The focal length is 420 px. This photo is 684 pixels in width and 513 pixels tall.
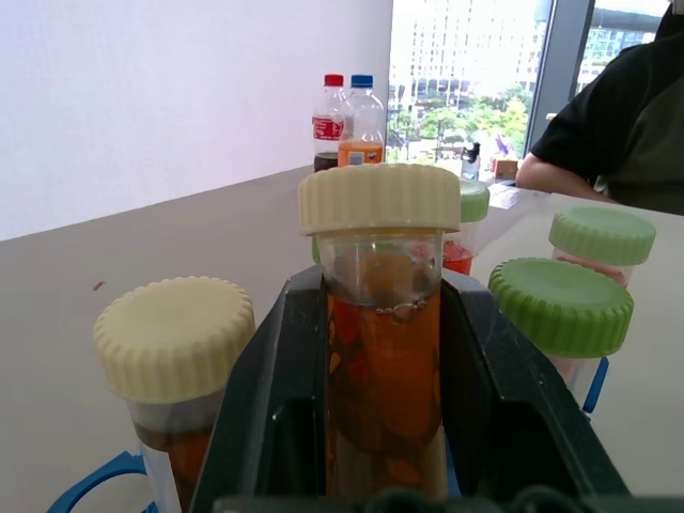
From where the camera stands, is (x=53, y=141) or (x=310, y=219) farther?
(x=53, y=141)

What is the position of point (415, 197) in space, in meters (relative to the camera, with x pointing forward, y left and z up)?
(0.074, -0.013, 0.011)

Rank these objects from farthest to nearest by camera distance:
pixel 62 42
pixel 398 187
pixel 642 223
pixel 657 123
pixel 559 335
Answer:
pixel 657 123 > pixel 62 42 > pixel 642 223 > pixel 559 335 > pixel 398 187

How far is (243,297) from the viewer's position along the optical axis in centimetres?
9.7

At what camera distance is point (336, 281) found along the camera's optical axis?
8.5 cm

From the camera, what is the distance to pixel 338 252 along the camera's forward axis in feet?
0.273

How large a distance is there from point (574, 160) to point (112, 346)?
0.953 m

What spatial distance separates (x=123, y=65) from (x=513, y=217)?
56.0 centimetres

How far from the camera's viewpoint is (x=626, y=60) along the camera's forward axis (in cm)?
81.6

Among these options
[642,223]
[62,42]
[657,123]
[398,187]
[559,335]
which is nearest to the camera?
[398,187]

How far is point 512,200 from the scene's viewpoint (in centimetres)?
68.5

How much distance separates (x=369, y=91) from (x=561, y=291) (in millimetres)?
522

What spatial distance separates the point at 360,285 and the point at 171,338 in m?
0.044

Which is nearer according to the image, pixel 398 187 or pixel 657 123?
pixel 398 187

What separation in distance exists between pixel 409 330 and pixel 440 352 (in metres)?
0.013

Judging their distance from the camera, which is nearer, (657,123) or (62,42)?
(62,42)

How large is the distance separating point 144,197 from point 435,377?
66.3cm

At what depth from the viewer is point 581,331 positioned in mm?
103

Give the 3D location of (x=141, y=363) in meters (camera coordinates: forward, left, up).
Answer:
(0.090, 0.042, -0.023)

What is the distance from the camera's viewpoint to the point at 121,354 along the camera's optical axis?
9.2cm

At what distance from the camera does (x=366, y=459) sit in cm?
8.6

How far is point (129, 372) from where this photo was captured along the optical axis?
0.091 meters

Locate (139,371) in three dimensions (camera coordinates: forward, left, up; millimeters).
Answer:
(90, 43, -24)
